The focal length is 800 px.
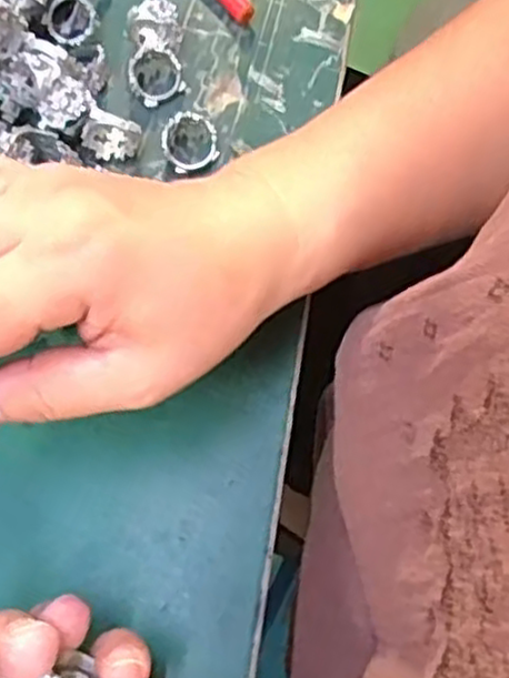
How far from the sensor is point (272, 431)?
0.953 feet

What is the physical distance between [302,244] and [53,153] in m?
0.123

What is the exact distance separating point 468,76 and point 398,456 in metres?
0.139

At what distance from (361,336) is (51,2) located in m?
0.197

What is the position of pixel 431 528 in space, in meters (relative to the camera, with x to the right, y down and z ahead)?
(0.050, 0.054, 0.233)

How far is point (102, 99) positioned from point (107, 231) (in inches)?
5.81

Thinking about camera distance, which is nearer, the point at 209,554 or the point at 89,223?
the point at 89,223

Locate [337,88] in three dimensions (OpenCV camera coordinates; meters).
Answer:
(0.036, -0.108, 0.339)

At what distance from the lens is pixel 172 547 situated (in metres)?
0.280

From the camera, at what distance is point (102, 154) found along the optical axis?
0.324m

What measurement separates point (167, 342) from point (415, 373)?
7.4 centimetres

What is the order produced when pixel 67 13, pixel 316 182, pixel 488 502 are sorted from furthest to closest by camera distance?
pixel 67 13
pixel 316 182
pixel 488 502

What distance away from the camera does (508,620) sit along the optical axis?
0.184m

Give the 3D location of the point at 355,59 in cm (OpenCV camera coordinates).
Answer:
(17.1, -47.5, 133.5)

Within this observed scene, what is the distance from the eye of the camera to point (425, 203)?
27.5cm

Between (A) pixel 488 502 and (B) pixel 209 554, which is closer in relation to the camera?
(A) pixel 488 502

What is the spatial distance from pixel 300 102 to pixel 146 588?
20.2cm

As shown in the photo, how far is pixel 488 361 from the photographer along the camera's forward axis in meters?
0.199

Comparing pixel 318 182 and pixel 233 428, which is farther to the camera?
pixel 233 428

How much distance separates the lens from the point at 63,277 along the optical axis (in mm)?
208

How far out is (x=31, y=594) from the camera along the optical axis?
27.5 centimetres

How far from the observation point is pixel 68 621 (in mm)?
227

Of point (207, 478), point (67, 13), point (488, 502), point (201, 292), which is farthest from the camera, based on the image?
point (67, 13)
